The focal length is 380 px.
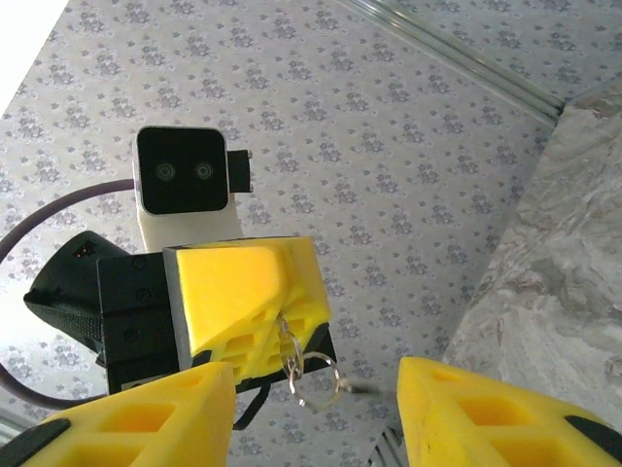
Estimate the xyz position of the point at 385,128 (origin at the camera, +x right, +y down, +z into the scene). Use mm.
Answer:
(142, -205, 746)

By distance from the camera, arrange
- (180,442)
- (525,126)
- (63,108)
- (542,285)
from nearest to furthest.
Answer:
(180,442), (542,285), (63,108), (525,126)

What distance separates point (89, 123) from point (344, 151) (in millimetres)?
479

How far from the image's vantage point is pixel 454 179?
0.76 m

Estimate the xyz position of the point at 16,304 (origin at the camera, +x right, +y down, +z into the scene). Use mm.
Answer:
(-537, 128, 679)

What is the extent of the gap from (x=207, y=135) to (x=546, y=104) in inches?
31.28

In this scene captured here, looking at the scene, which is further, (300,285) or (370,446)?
(370,446)

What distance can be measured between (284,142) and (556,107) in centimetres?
54.3

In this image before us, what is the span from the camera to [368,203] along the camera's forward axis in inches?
29.16

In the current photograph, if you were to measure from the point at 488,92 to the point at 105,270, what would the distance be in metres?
0.81

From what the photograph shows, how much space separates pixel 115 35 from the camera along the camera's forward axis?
70.4 cm

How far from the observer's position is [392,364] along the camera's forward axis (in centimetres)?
73.8

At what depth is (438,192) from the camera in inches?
29.62

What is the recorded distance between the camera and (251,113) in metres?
0.72

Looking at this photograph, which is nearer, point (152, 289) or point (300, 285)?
point (300, 285)

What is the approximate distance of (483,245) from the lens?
75.7 centimetres

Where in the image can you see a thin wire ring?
(313,377)

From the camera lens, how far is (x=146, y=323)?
0.530 feet
